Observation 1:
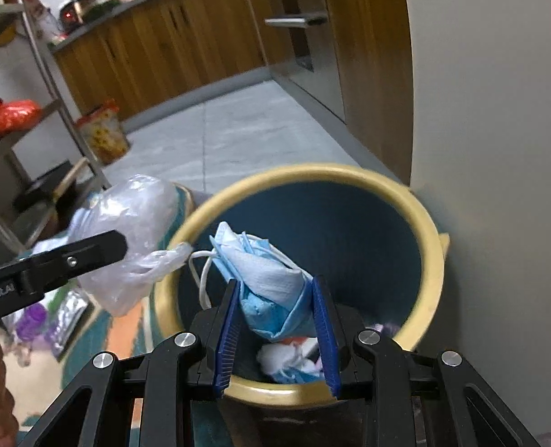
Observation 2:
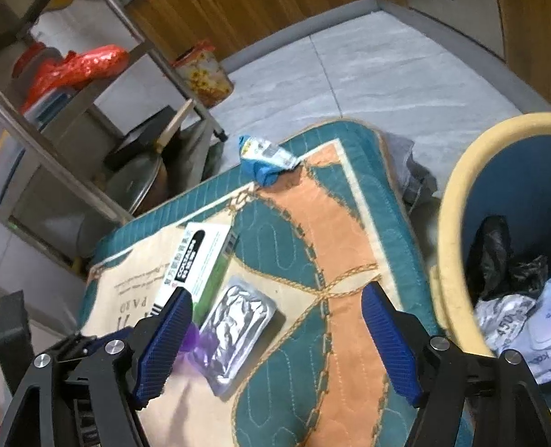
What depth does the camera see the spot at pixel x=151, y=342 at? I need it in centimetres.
7.7 cm
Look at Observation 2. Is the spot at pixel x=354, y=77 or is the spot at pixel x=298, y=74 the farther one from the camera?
The spot at pixel x=298, y=74
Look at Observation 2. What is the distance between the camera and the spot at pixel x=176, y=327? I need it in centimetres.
9.4 cm
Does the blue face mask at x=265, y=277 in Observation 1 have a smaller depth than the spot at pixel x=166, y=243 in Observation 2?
Yep
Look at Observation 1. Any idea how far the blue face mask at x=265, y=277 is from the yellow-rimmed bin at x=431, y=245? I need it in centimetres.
15.4 cm
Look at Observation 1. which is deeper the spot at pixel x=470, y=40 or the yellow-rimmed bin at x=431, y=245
The yellow-rimmed bin at x=431, y=245
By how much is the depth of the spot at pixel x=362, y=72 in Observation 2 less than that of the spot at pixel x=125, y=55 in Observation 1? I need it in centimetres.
41.2 cm
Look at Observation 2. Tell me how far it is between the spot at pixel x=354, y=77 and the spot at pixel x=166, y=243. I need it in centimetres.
79.6 cm
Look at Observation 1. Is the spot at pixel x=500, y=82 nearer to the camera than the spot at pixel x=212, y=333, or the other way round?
The spot at pixel x=212, y=333
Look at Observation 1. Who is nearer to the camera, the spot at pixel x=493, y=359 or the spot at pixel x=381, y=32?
The spot at pixel x=493, y=359
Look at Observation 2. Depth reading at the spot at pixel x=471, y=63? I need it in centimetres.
55.9 cm
